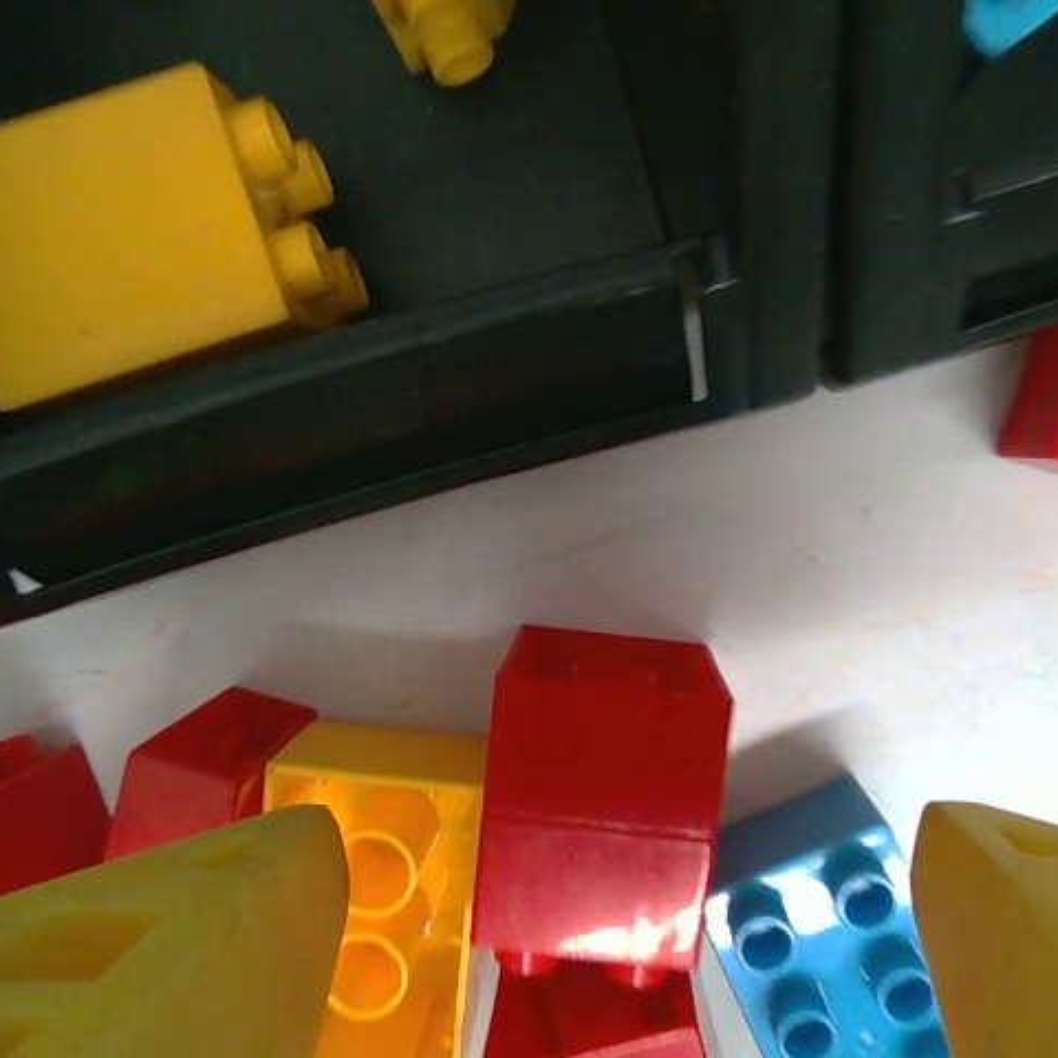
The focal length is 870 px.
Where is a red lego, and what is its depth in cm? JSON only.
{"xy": [195, 781], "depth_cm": 11.5}
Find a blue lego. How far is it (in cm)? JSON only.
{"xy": [812, 926], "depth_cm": 12.9}
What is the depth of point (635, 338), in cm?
10.0
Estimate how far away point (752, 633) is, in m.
0.14
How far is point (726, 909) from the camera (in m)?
0.13
